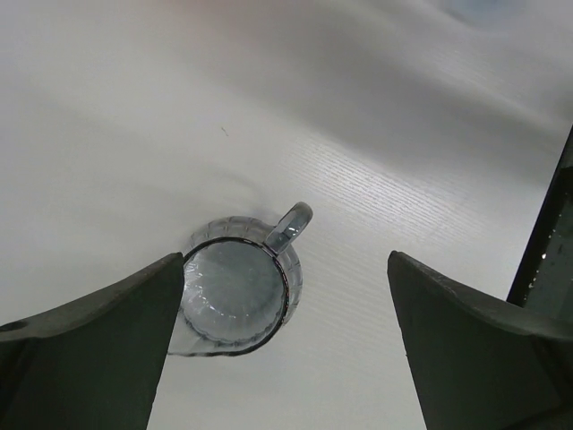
1. How far is the point at (375, 39) from where the picture was taken? Give it in centimetres. Round it.
34 cm
2. Between the point at (270, 36) and the point at (189, 50), how far is it? Give it in centimetres. Round it.
8 cm
3. What's the distance between the point at (465, 146) and the point at (28, 110)? Give it in centimetres. Round it.
41 cm
4. How far does the camera sit from the point at (396, 408)? Give it in centimetres. Round it.
32 cm
